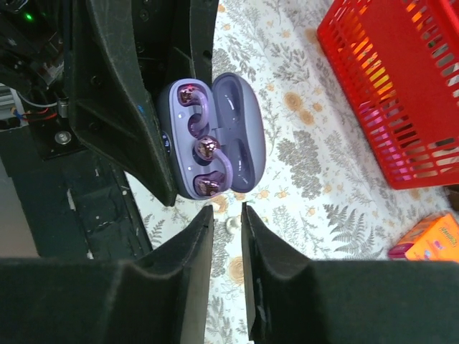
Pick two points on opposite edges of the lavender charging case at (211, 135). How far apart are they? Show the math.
Actual size ≈ 5.1 cm
Edge pixels: (164, 144), (262, 127)
Size in the image = √((262 - 164)² + (144 - 127)²) = 99 px
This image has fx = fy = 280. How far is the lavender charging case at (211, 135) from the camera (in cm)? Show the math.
Distance = focal length × actual size / size in the image = 280 × 5.1 / 99 = 14.4 cm
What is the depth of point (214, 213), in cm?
43.8
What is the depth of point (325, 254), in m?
0.479
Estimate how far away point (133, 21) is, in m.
0.157
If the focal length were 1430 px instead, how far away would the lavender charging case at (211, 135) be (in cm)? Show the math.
Distance = focal length × actual size / size in the image = 1430 × 5.1 / 99 = 73.7 cm
